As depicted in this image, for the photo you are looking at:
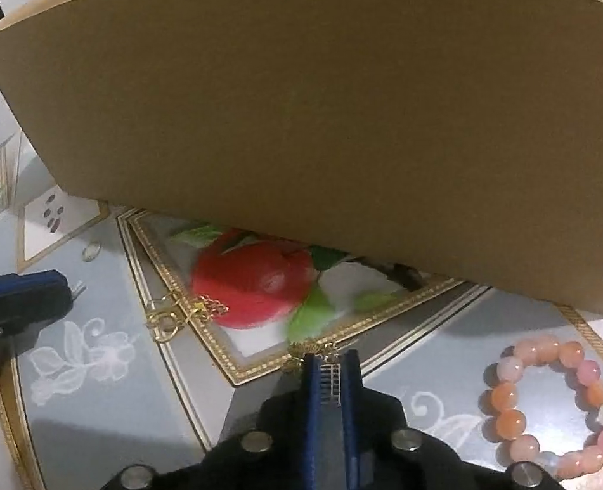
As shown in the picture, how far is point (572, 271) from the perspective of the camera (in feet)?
0.355

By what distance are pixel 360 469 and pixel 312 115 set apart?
0.086m

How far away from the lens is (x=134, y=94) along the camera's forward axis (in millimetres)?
115

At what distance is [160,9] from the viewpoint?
0.275ft

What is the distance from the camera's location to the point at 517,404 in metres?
0.108

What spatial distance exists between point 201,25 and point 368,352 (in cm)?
11.3

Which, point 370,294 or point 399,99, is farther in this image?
point 370,294

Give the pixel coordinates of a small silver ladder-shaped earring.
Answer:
(330, 383)

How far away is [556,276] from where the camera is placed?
0.113m

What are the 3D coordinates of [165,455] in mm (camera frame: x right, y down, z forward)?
(-48, 71, 114)

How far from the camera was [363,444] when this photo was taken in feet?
0.251

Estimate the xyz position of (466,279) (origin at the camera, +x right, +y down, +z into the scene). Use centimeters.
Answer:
(6.1, 1.2, 13.6)

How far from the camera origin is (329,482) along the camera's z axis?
4.09 inches

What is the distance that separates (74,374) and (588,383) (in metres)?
0.200

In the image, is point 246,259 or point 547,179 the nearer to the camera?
point 547,179

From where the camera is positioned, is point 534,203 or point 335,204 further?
point 335,204

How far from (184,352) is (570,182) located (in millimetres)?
139

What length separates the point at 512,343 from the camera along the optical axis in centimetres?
12.2
